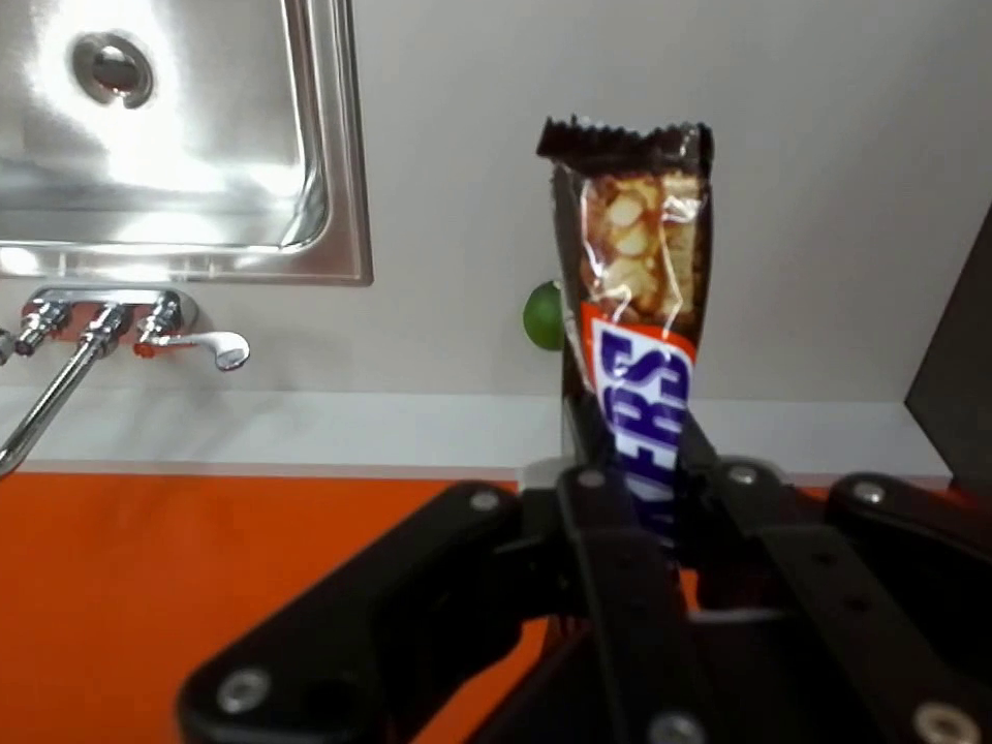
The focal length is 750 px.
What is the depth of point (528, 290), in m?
0.682
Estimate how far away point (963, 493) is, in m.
0.669
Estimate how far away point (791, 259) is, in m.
0.661
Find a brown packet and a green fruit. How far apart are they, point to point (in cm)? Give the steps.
Brown packet: at (634, 285), depth ~ 14.1 cm
Green fruit: at (544, 311), depth ~ 65.5 cm
Gap across the image ~ 3.7 cm
Depth gap = 65.5 - 14.1 = 51.4 cm
Straight-line distance = sqrt(gap across the image**2 + depth gap**2) = sqrt(3.7**2 + 51.4**2) = 51.5 cm
